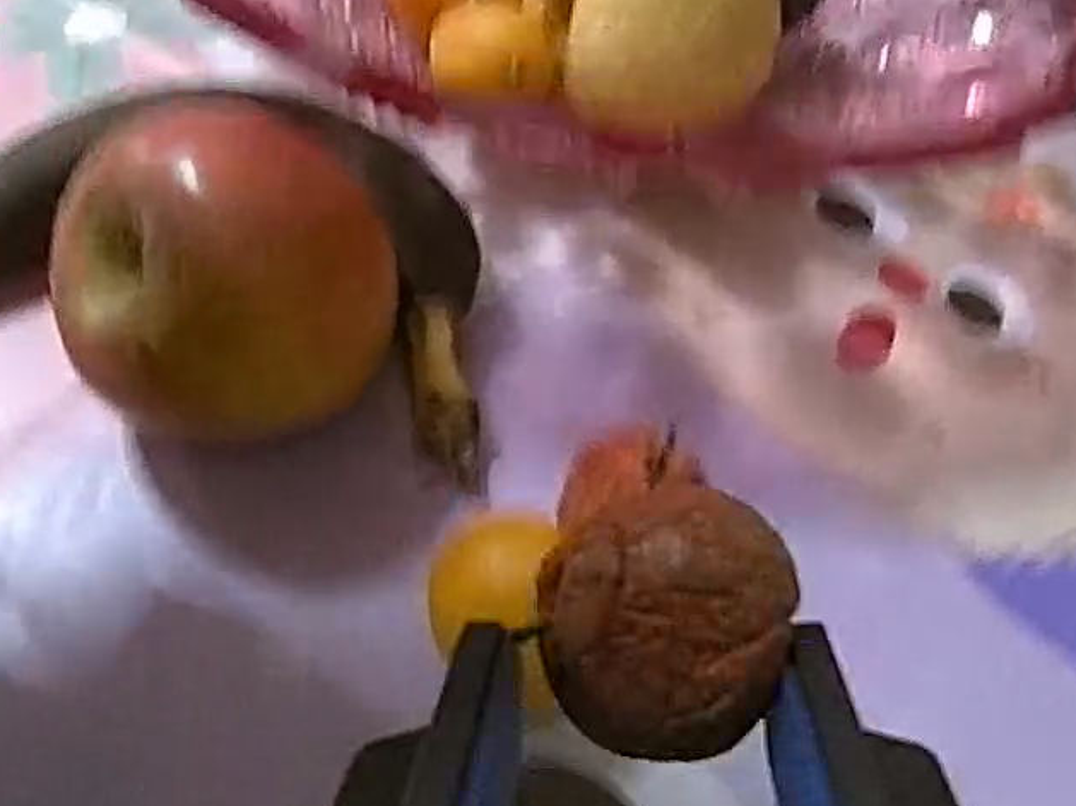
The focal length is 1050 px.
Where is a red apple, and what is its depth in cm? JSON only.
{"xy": [223, 274], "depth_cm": 16.9}
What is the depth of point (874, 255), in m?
0.282
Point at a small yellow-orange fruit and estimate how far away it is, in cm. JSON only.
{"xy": [479, 582], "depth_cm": 17.4}
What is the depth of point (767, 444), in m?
0.236
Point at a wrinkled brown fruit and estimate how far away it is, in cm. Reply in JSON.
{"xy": [668, 625], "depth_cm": 10.7}
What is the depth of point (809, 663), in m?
0.108
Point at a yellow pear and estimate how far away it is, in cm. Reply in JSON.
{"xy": [673, 17], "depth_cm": 23.0}
